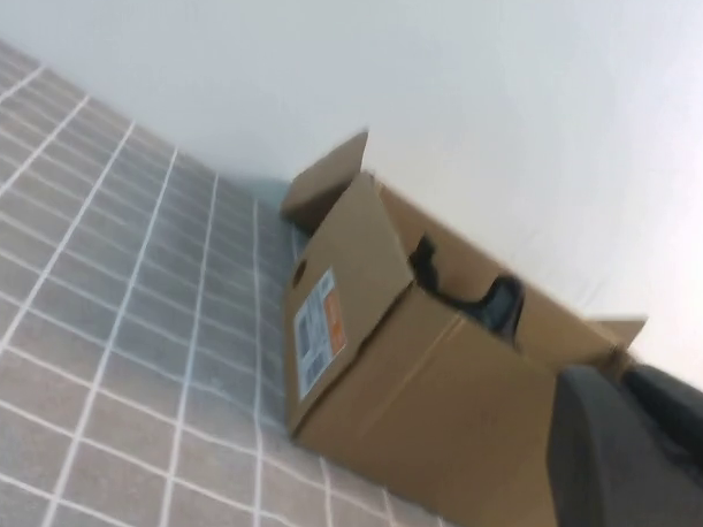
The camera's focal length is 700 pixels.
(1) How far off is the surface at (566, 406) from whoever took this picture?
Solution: roughly 10.0 centimetres
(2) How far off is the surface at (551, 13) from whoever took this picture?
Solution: roughly 70.9 centimetres
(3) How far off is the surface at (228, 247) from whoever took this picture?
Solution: roughly 60.9 centimetres
